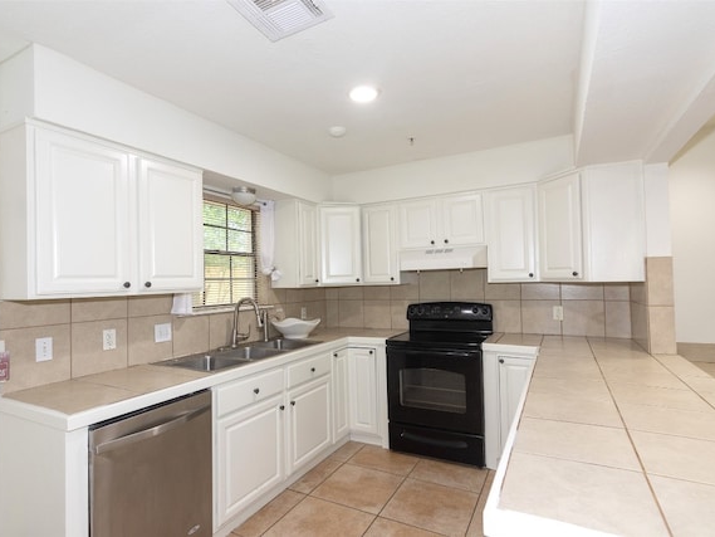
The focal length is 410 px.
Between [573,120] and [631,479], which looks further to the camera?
[573,120]

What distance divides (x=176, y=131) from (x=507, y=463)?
7.17 ft

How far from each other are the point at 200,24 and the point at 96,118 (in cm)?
70

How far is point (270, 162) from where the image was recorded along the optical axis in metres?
2.95

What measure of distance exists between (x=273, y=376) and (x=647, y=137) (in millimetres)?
2381

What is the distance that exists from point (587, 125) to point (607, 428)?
136cm

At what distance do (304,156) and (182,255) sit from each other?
4.52ft

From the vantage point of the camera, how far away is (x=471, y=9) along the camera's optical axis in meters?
1.49

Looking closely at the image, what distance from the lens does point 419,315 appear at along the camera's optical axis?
3551 millimetres

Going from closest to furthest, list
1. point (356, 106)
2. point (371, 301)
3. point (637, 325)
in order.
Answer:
1. point (356, 106)
2. point (637, 325)
3. point (371, 301)

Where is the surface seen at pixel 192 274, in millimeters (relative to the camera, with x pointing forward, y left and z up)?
(2276, 927, -35)

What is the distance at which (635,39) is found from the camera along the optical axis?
1217 mm

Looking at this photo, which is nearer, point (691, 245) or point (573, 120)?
point (573, 120)

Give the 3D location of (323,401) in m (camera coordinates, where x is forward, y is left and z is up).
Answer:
(2.95, 0.25, -0.96)

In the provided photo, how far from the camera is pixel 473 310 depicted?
338cm

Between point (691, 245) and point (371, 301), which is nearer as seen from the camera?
point (691, 245)

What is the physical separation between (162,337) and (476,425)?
2.13m

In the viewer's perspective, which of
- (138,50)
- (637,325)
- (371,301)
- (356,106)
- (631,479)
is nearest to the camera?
(631,479)

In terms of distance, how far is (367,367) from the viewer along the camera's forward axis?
3232 mm

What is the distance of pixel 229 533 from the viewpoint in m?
2.13

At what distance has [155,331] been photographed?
239cm

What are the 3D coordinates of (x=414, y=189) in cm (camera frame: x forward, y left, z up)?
(343, -47, 66)

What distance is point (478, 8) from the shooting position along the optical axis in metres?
1.49
